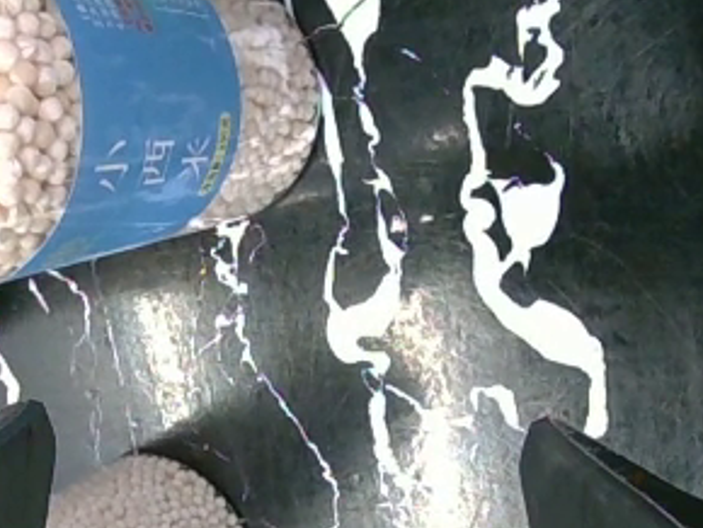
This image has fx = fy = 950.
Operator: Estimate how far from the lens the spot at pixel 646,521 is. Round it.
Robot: 10 centimetres
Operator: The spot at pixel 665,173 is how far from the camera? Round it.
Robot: 20 centimetres
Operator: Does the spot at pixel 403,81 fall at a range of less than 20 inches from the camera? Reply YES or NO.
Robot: YES
